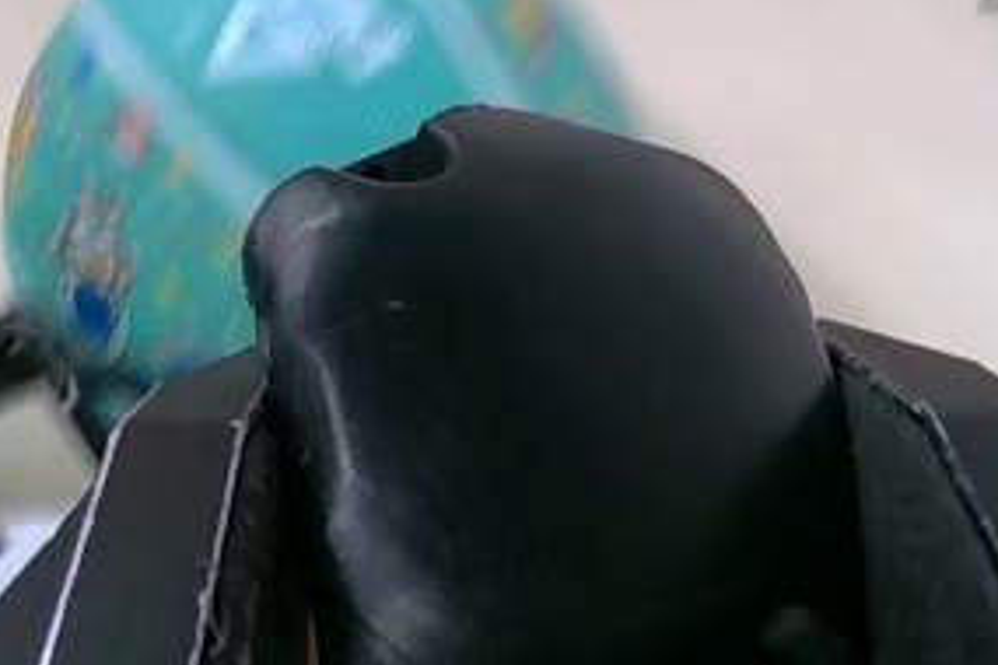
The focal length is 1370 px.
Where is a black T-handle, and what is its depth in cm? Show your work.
Pixel: (523, 460)
Edges: (296, 503), (838, 409)
Size in the image = sqrt((838 - 296)^2 + (503 - 409)^2) = 550 px
Real size: about 3.4 cm
Depth = focal length * real size / size in the image = 1370 * 3.4 / 550 = 8.5 cm
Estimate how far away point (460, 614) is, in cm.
7.4
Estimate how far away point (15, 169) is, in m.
0.352
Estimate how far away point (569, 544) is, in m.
0.076
